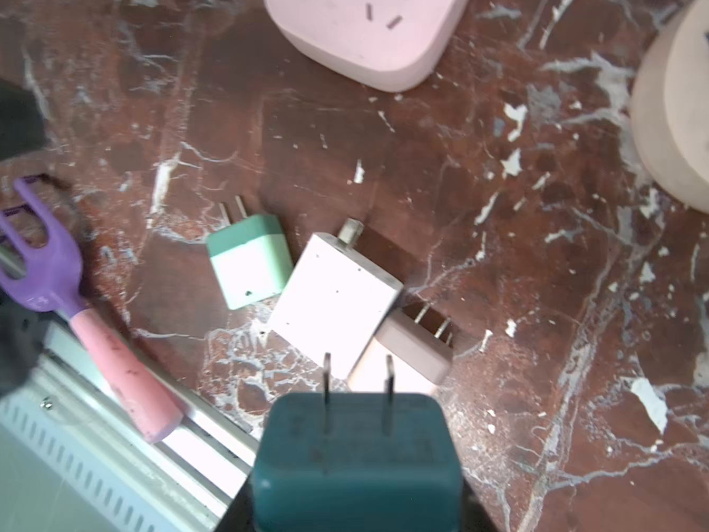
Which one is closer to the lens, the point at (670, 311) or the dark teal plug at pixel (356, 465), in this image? The dark teal plug at pixel (356, 465) is in front.
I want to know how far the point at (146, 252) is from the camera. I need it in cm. Maybe 25.6 cm.
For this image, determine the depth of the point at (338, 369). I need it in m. I'd say 0.191 m.
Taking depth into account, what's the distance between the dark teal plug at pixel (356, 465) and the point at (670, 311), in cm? Roughly 19.1 cm in a straight line.
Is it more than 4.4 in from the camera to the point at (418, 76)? yep
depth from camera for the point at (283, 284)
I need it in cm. The depth is 20.4 cm.
